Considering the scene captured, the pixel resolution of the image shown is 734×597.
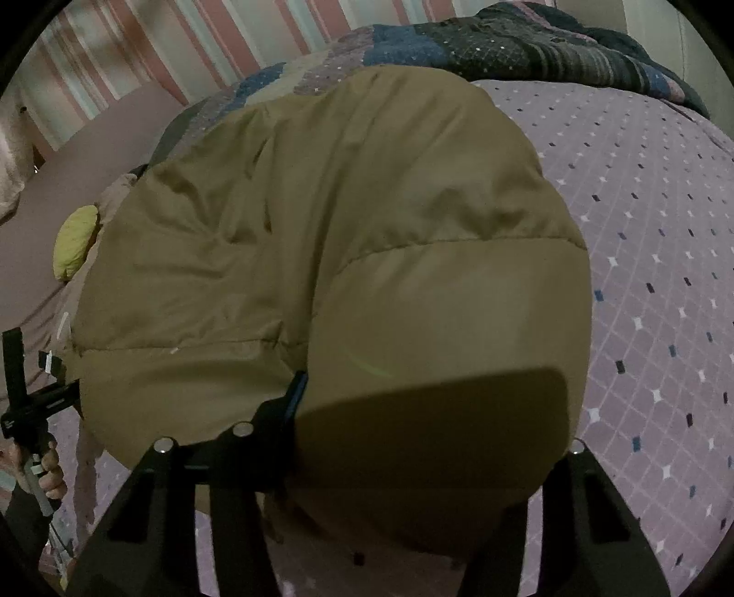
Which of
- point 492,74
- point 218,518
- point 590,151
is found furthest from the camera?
point 492,74

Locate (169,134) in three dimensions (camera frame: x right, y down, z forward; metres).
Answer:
(-0.673, -0.568, 0.655)

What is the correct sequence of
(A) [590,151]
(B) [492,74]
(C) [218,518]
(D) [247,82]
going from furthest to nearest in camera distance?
(D) [247,82] → (B) [492,74] → (A) [590,151] → (C) [218,518]

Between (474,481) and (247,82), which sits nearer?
(474,481)

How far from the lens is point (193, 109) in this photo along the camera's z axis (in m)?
0.697

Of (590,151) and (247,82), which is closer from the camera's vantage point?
(590,151)

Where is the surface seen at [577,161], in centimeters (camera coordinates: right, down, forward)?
(21.8, -14.7, 20.8)

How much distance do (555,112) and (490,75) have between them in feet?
0.572

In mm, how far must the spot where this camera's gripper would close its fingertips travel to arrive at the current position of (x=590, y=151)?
331

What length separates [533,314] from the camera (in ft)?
0.200

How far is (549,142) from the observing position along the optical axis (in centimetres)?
23.5

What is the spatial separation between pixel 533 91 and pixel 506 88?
48 millimetres

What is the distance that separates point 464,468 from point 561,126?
0.390 m

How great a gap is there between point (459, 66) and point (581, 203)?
373 mm

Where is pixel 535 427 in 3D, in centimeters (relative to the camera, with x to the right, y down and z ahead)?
(3.9, 2.9, 5.3)

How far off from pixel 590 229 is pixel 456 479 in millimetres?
217

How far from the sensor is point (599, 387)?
11.7 cm

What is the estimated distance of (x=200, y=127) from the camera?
1.928 ft

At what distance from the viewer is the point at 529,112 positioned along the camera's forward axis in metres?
0.276

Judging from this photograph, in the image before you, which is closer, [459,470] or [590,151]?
[459,470]

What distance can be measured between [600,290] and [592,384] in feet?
0.216

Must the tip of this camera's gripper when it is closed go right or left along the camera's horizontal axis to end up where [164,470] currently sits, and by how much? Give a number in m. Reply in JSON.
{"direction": "left", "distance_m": 0.056}

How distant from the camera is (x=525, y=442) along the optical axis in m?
0.053

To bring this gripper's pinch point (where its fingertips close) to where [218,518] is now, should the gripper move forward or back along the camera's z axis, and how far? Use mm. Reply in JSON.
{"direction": "back", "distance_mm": 89}

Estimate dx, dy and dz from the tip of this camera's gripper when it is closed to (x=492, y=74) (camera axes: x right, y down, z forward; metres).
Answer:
(0.220, -0.446, 0.220)

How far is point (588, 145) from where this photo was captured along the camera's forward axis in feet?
0.701

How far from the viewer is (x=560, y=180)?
0.204 m
